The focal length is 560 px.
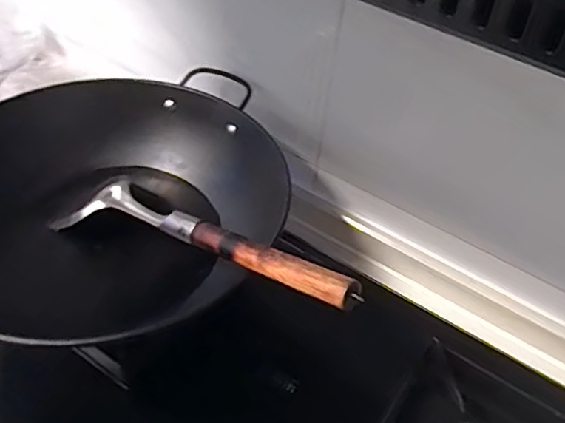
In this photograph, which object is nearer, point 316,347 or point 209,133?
point 316,347

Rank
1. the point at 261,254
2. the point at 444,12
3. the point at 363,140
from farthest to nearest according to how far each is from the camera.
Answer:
the point at 363,140 > the point at 444,12 > the point at 261,254

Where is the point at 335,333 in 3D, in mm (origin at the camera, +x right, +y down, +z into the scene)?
(53, 122, 565)

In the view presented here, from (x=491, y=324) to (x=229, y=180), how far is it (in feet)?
1.247

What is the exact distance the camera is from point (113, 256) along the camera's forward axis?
24.11 inches

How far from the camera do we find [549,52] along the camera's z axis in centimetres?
49.6

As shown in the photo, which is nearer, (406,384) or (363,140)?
(406,384)

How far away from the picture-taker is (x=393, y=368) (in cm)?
57.7

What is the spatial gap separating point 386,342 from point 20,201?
44.6 centimetres

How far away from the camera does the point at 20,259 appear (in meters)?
0.602

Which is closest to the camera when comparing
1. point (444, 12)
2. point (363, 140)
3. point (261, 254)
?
point (261, 254)

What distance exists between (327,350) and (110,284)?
24.5 centimetres

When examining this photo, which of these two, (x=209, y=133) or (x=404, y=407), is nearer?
(x=404, y=407)

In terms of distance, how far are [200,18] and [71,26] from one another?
0.228 m

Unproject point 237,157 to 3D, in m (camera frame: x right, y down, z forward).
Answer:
(-0.052, -0.063, 0.658)

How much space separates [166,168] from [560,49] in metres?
0.451

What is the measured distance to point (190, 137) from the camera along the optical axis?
70.0 cm

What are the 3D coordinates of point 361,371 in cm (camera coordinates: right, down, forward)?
(7.9, 16.2, 57.0)

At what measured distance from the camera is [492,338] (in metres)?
0.710

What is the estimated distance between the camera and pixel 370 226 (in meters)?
0.742

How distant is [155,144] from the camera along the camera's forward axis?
2.299 feet

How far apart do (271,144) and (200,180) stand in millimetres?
112

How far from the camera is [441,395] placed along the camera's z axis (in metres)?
0.593
